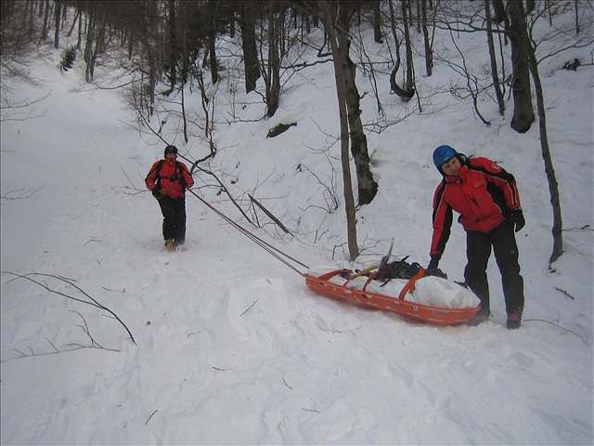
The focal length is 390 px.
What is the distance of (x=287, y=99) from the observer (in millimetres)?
12766

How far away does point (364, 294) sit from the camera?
4.14m

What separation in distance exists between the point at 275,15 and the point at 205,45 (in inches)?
280

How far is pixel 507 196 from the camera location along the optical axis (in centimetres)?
369

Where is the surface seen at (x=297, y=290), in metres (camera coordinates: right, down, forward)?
(0.01, 0.79, 4.63)

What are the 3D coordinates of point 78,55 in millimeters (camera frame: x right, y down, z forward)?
(-18114, -13884, 32688)

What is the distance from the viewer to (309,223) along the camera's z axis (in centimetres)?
830

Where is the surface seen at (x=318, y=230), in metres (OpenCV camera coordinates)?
(0.44, 0.16, 7.95)

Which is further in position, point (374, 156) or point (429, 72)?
point (429, 72)

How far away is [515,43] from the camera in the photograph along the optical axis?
22.8 ft

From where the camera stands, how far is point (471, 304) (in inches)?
145

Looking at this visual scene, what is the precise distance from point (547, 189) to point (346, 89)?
11.6ft

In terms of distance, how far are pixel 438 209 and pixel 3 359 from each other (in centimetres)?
502

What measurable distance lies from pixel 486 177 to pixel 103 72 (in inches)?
1364

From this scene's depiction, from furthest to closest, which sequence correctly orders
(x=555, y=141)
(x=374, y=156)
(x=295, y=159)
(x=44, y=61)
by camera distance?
(x=44, y=61)
(x=295, y=159)
(x=374, y=156)
(x=555, y=141)

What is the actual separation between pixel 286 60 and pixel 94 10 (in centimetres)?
2394

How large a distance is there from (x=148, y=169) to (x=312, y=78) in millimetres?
6985

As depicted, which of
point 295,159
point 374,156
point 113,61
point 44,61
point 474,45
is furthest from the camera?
point 113,61

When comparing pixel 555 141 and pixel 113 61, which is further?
pixel 113 61

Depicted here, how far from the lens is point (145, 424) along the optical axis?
2.78 metres

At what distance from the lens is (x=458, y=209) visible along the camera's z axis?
3957 millimetres

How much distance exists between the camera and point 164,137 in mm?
16969

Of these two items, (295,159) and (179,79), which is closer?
(295,159)
